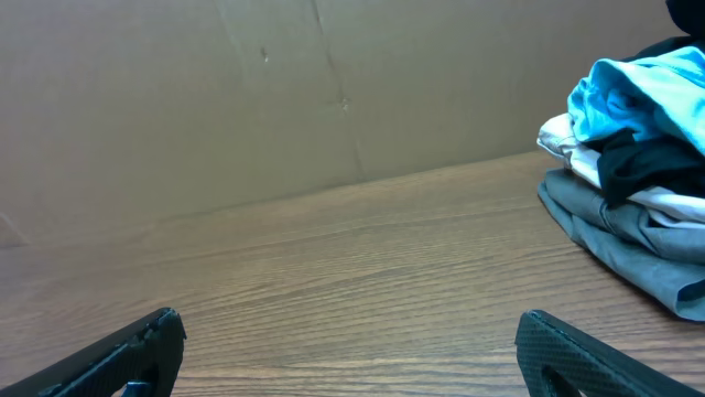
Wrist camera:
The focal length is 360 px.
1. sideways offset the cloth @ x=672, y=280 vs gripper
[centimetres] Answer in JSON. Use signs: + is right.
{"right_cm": 23.6}
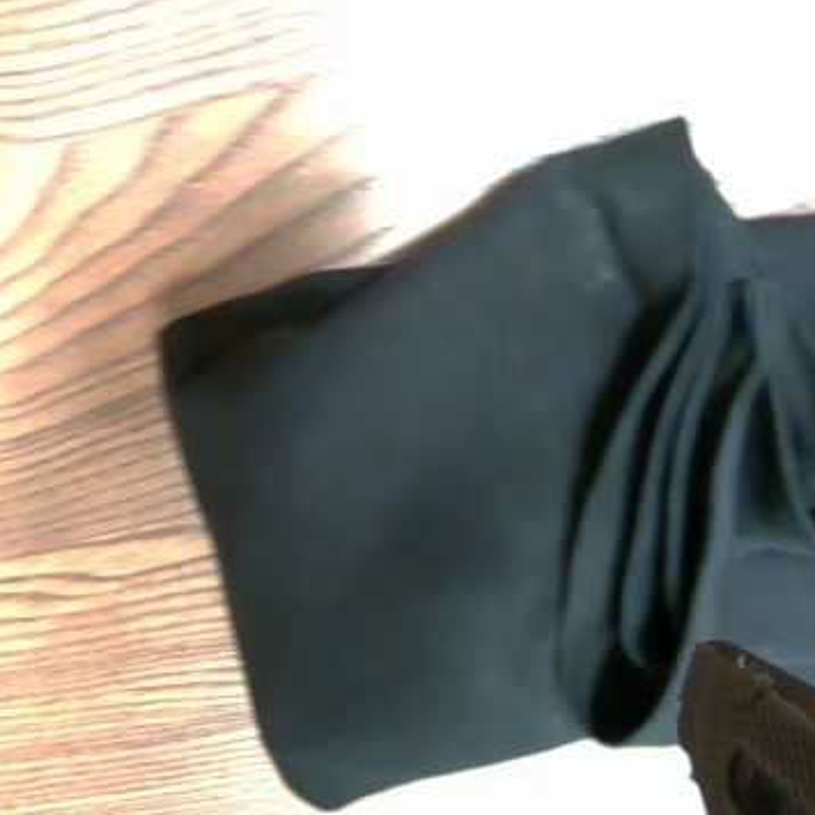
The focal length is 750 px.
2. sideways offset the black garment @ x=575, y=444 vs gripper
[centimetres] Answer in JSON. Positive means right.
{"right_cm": 6.6}
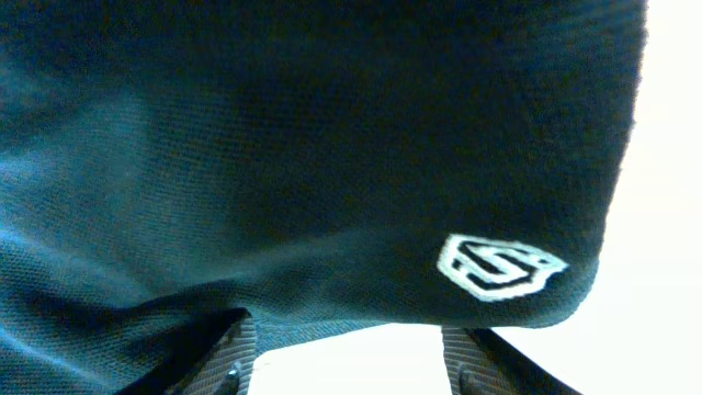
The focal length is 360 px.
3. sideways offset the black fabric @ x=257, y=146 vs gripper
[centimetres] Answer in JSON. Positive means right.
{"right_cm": -1.6}
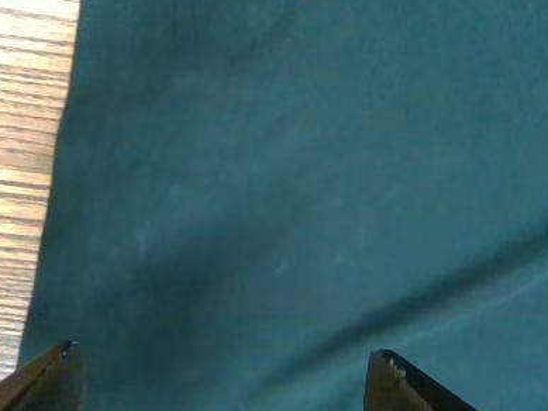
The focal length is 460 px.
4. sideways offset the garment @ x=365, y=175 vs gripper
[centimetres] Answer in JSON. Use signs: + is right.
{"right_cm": 5.7}
